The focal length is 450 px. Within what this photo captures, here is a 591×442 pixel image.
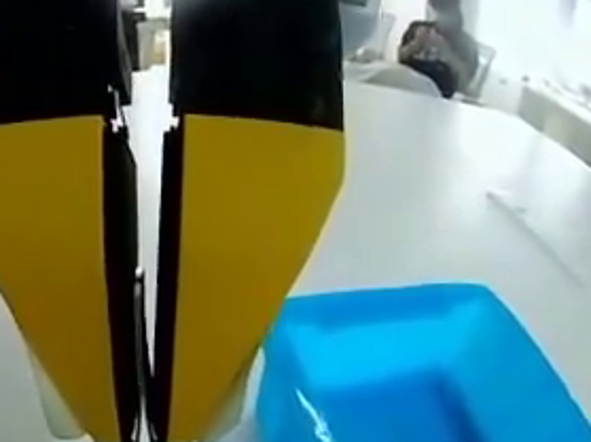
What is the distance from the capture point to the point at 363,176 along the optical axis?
0.428m

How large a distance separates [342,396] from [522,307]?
18.4 centimetres

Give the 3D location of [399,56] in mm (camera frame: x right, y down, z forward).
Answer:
(607, -902, 2298)

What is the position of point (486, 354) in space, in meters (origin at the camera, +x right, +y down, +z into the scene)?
(0.094, 0.056, 0.195)

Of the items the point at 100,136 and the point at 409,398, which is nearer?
the point at 100,136

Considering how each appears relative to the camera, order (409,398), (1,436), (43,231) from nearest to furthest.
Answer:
(43,231) < (1,436) < (409,398)

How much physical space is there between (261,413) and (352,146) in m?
0.376

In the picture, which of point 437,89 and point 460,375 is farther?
point 437,89

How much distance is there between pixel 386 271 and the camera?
291 millimetres

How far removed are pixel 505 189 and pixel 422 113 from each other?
0.939 feet

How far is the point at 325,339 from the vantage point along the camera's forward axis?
17.0cm

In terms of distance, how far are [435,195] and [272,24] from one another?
0.396 m

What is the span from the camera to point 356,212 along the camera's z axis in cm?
35.8

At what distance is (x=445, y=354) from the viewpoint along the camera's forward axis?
0.686 ft

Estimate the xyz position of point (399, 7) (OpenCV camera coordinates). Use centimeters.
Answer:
(102.2, -188.1, 357.3)

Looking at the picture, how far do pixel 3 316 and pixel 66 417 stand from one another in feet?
0.594

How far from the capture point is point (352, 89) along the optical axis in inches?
31.17

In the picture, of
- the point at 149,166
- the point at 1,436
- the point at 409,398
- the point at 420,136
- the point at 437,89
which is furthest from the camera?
the point at 437,89

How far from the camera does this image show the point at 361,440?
0.172m

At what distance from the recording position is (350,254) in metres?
0.299

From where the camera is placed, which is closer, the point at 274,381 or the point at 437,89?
the point at 274,381

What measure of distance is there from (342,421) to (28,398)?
136 millimetres

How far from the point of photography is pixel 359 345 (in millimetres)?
181
